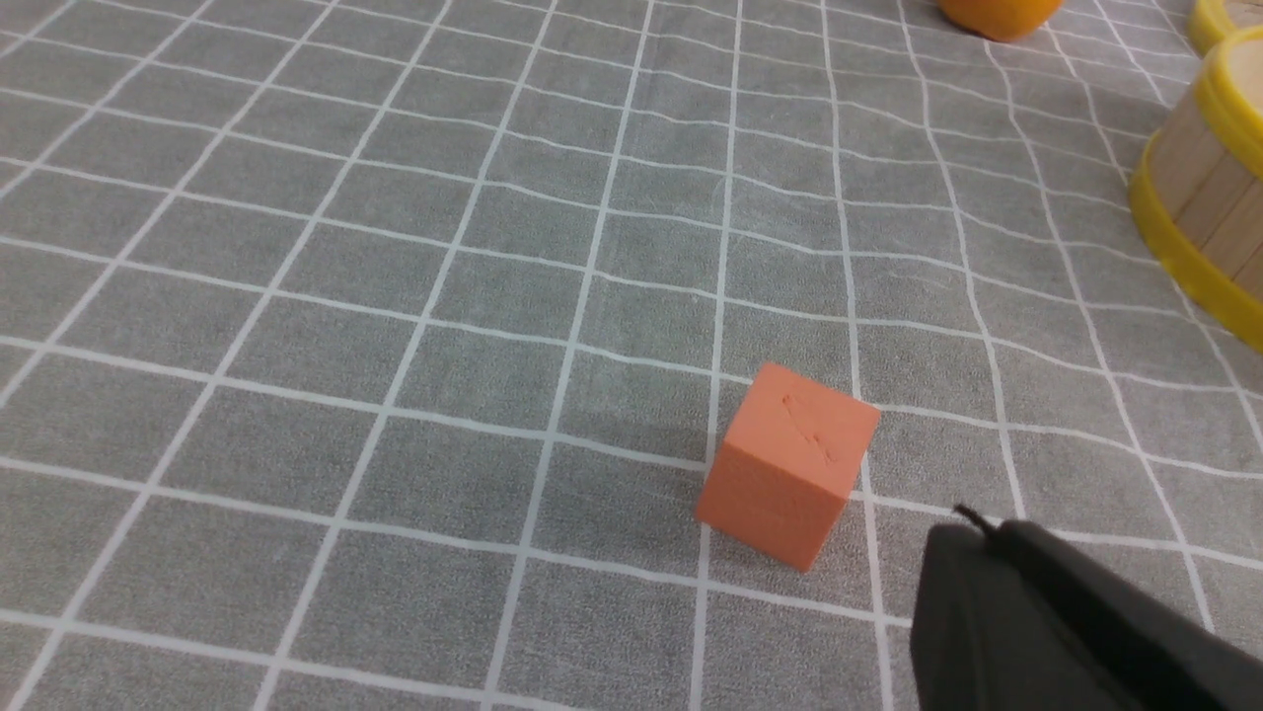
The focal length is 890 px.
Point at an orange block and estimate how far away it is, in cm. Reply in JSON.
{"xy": [789, 464], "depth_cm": 21.6}
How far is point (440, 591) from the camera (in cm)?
21.7
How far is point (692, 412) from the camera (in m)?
0.275
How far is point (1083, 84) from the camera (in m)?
0.500
